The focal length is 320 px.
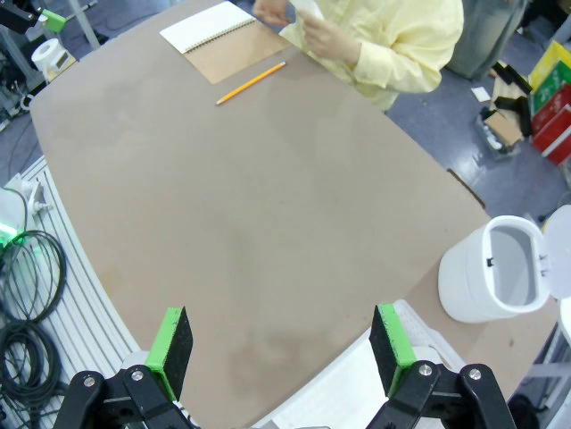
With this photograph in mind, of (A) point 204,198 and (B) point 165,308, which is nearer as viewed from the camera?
(B) point 165,308

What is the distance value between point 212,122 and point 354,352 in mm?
466

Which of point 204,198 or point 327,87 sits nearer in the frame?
point 204,198

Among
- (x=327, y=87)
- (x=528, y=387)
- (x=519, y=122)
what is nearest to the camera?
(x=327, y=87)

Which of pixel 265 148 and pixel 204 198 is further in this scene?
pixel 265 148

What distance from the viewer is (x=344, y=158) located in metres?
0.554

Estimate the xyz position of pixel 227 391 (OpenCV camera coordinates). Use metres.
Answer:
(-0.086, 0.242, 0.418)

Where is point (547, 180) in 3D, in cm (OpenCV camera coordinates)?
(169.0, -28.1, 160.3)

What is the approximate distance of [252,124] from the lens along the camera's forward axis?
577mm

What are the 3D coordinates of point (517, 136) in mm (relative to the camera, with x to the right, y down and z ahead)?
(1378, -519, 1536)

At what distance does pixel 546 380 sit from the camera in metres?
1.186

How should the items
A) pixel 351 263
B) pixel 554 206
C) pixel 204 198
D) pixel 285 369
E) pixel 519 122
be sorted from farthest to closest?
pixel 519 122 > pixel 554 206 > pixel 204 198 > pixel 351 263 > pixel 285 369

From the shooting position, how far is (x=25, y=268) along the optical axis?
2.002 feet

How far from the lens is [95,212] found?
0.512 metres

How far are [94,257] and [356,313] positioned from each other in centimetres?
43.8

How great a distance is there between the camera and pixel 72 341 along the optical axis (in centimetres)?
55.9

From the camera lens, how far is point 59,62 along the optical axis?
4.586 feet

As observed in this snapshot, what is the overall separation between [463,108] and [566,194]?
0.942 meters

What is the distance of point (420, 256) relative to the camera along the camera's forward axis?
1.619 ft

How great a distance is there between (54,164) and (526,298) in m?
0.892

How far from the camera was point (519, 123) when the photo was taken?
169.2cm

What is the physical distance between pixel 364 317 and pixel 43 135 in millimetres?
768

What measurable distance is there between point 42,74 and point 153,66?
2.001 metres
